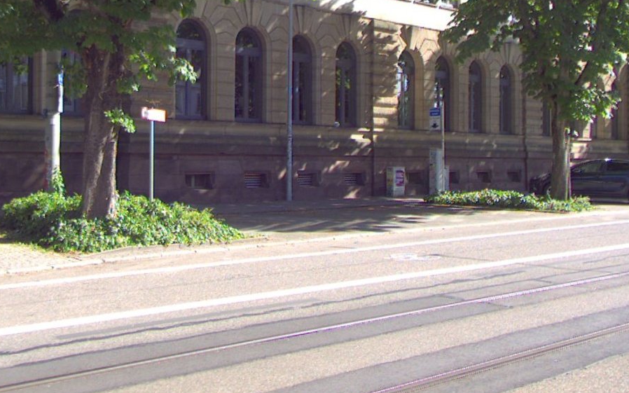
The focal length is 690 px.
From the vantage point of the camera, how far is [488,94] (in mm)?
31085

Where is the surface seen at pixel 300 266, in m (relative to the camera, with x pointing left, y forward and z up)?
(0.23, 9.98, -0.95)

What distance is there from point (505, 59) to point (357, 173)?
10879 millimetres

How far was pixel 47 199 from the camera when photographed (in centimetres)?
1247

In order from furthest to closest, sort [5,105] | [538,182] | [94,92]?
[538,182]
[5,105]
[94,92]

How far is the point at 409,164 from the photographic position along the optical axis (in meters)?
27.2

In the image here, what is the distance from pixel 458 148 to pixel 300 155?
27.9 feet

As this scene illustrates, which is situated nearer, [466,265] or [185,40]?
[466,265]

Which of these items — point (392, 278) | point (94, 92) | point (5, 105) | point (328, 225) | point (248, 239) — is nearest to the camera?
point (392, 278)

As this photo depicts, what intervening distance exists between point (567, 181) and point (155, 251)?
2019 centimetres

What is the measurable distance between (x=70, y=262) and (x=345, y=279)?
13.7ft

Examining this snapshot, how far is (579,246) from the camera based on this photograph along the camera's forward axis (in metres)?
12.8

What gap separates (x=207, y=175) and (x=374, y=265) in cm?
1108

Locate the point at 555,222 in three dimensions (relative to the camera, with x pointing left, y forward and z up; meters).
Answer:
(-5.50, 17.51, -0.53)

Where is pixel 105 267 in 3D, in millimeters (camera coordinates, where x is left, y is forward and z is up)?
(2948, 9481, -990)

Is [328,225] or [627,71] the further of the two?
[627,71]

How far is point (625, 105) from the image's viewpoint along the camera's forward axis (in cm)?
3975

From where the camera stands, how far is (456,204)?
2211 centimetres

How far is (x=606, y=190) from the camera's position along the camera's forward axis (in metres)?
27.3

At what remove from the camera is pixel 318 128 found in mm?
23929

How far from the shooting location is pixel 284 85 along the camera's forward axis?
22063mm

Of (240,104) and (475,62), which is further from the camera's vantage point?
(475,62)

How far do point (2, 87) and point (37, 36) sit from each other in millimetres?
6978
